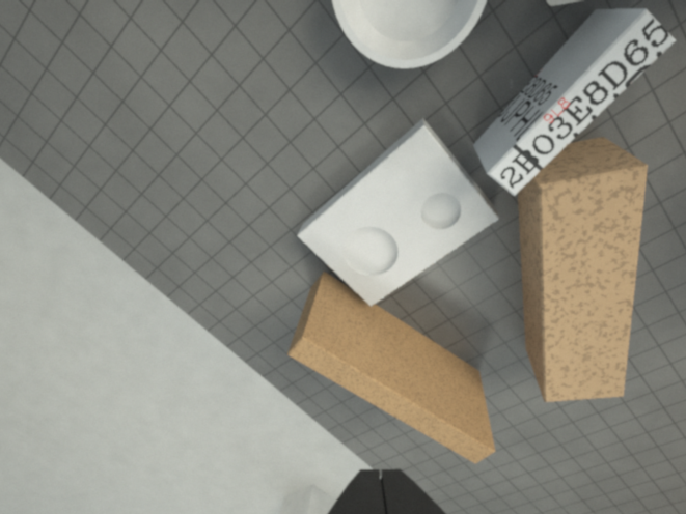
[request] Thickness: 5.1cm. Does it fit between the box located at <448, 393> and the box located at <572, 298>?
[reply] No
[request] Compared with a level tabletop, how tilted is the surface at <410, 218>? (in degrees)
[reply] 0
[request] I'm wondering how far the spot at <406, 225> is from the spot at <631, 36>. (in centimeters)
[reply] 10.8
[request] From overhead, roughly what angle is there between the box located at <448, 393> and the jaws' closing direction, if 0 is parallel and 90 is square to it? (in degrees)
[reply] 35
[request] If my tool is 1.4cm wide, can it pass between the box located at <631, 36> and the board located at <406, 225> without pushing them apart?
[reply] No
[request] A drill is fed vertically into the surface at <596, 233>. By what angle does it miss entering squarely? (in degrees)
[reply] 0
